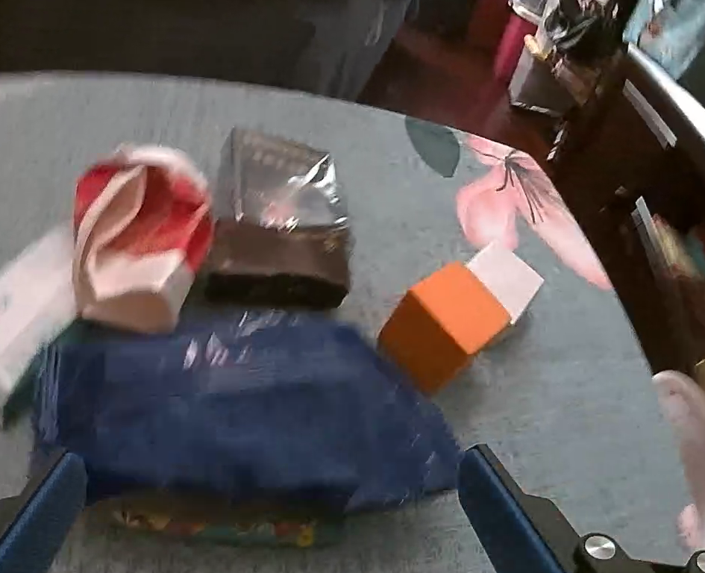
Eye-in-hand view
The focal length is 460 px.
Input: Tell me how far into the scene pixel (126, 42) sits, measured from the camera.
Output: Pixel (126, 42) sits about 44.7cm away.
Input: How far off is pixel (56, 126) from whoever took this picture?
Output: Maybe 21.8cm.
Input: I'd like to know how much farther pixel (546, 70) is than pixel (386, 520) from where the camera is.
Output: Looks like 157.8cm.
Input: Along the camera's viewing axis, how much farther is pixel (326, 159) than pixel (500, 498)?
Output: Depth difference is 13.6cm.
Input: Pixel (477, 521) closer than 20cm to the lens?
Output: Yes
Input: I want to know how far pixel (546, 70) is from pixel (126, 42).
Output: Roughly 182.7cm in a straight line.
